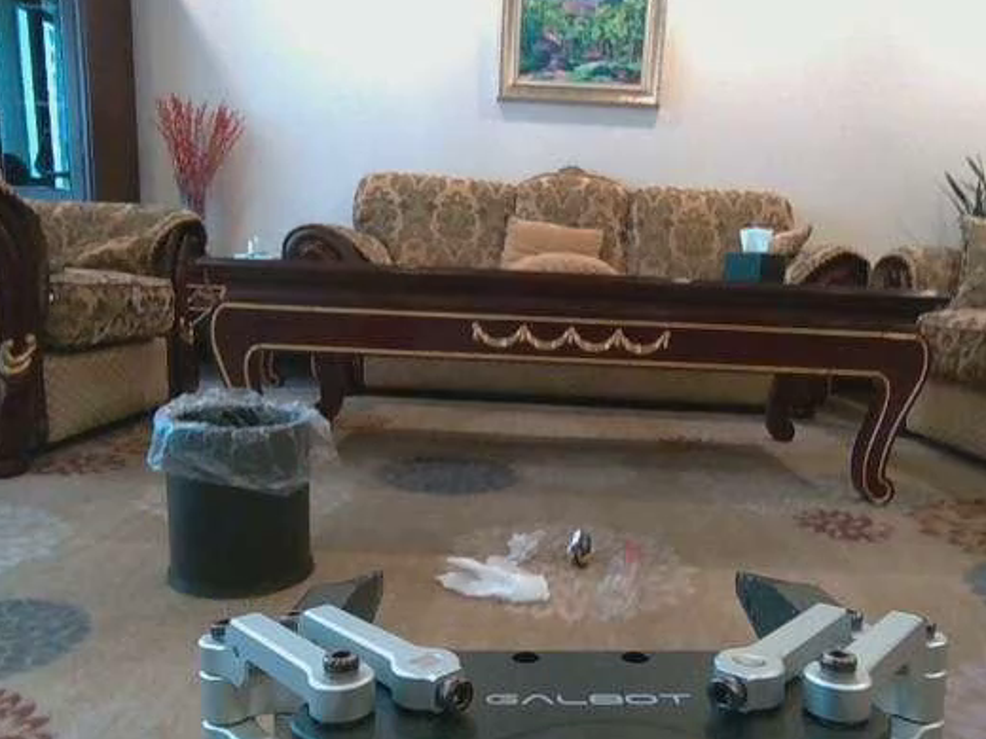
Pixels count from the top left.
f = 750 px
Need to know how long the black trash bin is before moving on. (Unit: cm) 34.5
What's the depth of the black trash bin in this frame, in cm? 107.7
need width of the black trash bin
(Unit: cm) 20.4
